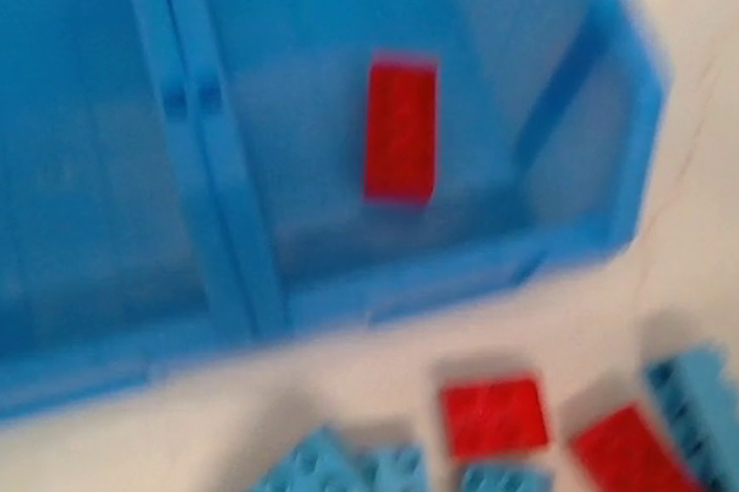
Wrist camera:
Q1. check: width of the red lego located at 401,124 < 0.05 m? Yes or no?
A1. yes

Q2. Along whichever side is longest, how long is the red lego located at 401,124? Round it. Answer in a sentence.
A2. It measures roughly 0.07 m.

Q3. I'd like the distance from the camera to the blue bin located at 104,90. Round it. Answer in a sentence.
A3. It's 0.32 m away.

Q4. Which of the two, the red lego located at 401,124 or the light blue brick located at 315,487, is further from the camera? Answer in a sentence.
A4. The red lego is further away.

